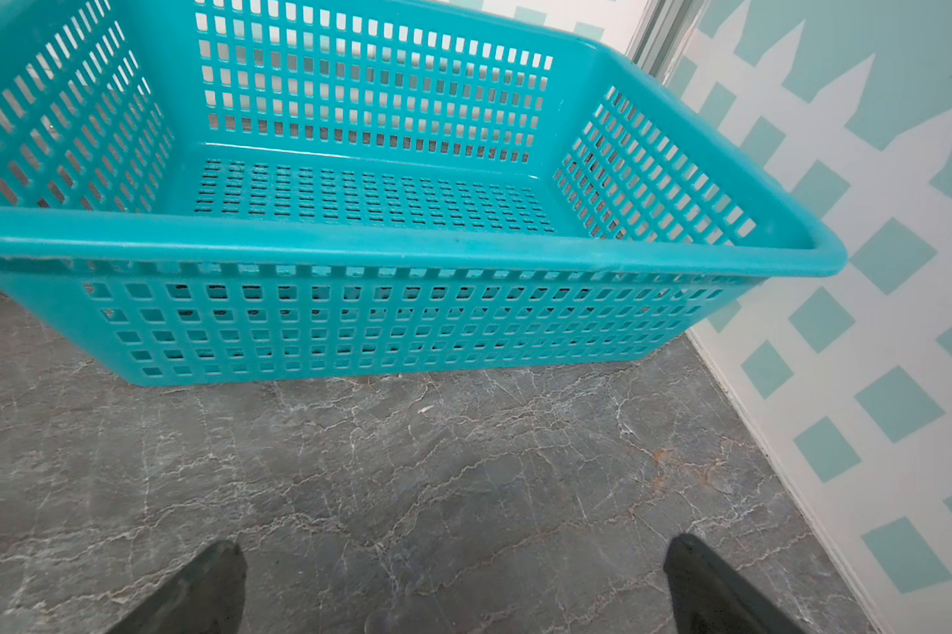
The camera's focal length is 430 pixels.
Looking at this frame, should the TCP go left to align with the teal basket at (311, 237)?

Yes

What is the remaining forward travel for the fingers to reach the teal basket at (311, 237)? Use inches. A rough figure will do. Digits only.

2

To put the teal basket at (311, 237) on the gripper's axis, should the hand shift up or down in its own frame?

up

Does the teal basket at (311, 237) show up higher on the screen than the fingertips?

Yes

